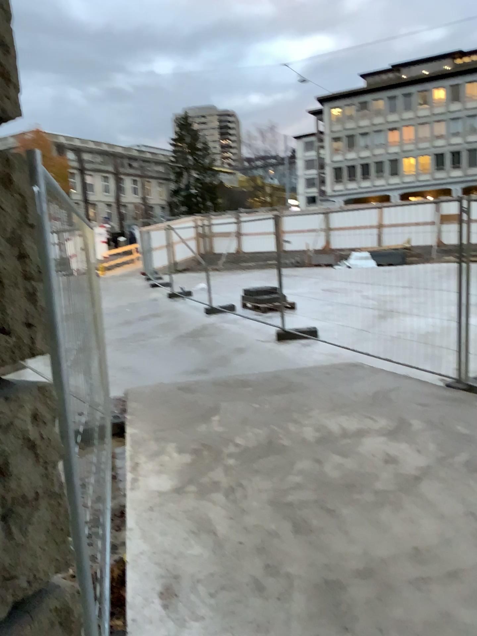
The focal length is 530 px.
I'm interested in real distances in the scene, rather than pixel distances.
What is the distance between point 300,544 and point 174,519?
2.37 feet

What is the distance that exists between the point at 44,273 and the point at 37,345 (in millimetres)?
195

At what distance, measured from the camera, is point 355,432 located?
158 inches

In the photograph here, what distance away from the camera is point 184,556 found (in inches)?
96.9

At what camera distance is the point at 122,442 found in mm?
4270

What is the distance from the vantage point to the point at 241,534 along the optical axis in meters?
2.62

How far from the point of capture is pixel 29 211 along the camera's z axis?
112 centimetres

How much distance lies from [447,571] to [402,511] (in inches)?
21.4

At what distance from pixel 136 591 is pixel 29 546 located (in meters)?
1.26

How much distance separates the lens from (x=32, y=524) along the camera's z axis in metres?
1.17

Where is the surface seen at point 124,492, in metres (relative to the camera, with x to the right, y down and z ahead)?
(-0.71, 1.13, 3.30)

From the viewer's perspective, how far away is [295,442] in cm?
390

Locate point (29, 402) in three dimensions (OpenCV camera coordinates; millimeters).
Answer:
(-446, 197, 1133)

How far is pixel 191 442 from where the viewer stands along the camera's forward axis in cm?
407

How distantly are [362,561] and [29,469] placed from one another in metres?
1.75

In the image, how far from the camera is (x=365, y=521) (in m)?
2.69

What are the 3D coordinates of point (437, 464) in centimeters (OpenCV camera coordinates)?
(127, 97, 334)
